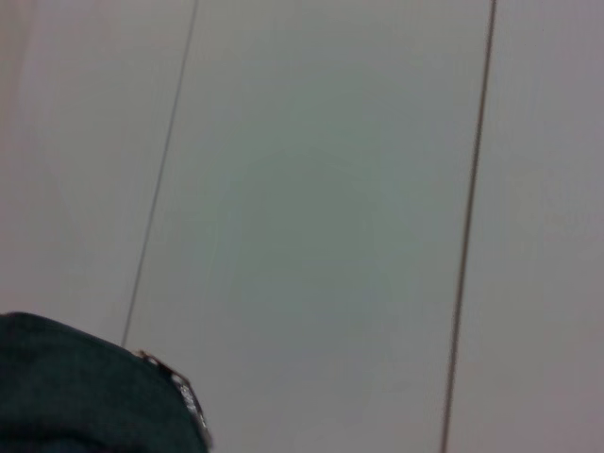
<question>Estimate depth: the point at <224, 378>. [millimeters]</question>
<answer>About 499 mm.</answer>
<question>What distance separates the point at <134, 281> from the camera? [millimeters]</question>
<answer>I'd estimate 584 mm.</answer>
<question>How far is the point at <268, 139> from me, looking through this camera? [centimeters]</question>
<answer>Roughly 52.8 cm from the viewpoint.</answer>
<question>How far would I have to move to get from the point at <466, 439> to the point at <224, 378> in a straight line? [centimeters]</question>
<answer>The distance is about 21.4 cm.</answer>
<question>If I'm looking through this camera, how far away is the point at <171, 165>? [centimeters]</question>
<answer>It's 59.1 cm away.</answer>
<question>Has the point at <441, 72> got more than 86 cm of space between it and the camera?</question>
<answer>No.</answer>
